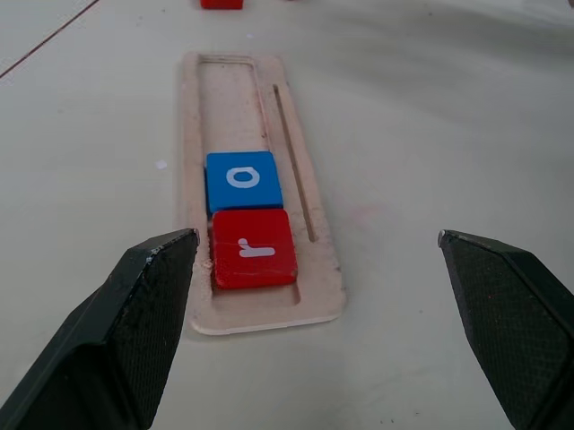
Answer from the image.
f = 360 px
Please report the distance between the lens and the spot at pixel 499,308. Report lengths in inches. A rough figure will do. 3 in
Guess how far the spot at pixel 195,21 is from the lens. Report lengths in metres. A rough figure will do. 0.23 m
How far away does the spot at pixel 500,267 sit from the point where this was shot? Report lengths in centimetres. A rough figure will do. 7 cm
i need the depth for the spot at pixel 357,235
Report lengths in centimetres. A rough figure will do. 15 cm
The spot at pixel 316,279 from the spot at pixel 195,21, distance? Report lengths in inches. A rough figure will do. 8 in
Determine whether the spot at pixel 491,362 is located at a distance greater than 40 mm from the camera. yes
